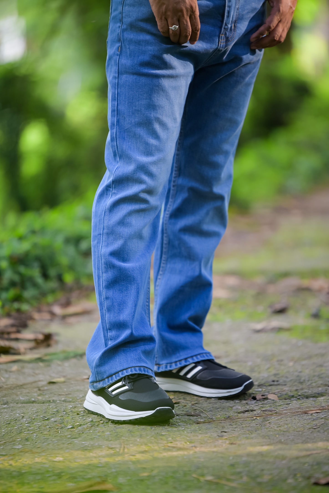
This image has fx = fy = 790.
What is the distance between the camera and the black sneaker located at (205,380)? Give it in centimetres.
about 205.2 cm
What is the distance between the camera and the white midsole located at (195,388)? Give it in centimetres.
about 206.5 cm
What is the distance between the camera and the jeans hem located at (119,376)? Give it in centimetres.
about 184.8 cm
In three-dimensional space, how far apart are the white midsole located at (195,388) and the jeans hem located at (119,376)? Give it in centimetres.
about 29.3 cm
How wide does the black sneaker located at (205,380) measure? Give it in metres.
about 0.095 m
